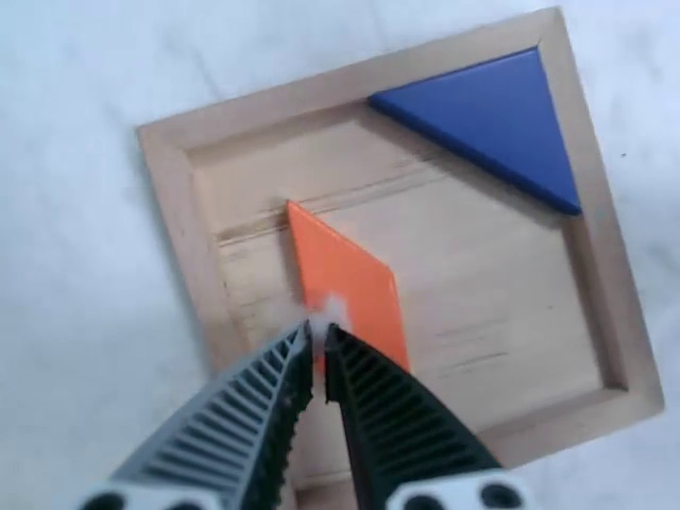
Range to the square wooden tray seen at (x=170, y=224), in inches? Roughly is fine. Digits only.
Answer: 5
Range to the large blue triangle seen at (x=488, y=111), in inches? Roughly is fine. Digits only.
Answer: 5
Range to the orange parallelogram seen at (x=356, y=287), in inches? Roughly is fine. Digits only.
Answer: 5
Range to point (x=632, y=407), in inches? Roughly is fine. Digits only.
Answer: 5
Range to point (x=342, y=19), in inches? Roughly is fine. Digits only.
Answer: 5
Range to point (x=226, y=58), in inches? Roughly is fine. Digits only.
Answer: 5
